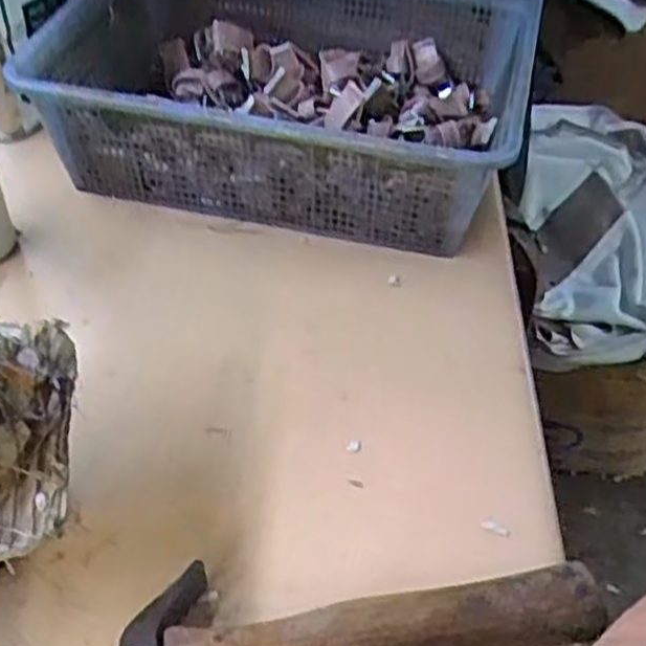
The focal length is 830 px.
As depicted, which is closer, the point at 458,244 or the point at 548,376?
the point at 458,244

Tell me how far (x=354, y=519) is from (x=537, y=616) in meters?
0.100

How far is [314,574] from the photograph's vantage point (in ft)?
1.229

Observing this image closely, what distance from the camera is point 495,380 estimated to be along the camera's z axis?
1.526 ft

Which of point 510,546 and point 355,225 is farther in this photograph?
point 355,225

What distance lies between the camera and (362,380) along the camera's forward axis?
1.495ft

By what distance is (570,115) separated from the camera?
124.6 centimetres

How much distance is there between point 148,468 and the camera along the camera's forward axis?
1.339 ft

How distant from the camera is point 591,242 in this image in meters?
1.144

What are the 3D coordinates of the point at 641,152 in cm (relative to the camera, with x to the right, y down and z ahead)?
(45.7, -24.3, 122.3)

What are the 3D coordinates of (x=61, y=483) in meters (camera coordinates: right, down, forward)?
(-0.102, 0.062, 0.314)

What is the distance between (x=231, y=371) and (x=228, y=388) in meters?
0.014

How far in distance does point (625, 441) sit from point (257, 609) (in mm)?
1017

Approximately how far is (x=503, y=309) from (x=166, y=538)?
0.810ft

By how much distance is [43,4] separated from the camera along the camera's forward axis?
0.569m

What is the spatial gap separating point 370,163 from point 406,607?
255mm

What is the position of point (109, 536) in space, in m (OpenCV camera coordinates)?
(-0.100, 0.100, 0.380)

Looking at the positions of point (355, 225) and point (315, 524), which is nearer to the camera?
point (315, 524)

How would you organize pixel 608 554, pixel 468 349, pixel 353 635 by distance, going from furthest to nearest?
pixel 608 554 → pixel 468 349 → pixel 353 635

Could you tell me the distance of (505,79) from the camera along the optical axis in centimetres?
60.9

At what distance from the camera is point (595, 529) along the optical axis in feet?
4.219

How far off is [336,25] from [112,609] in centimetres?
47.7

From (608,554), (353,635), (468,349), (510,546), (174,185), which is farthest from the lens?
(608,554)
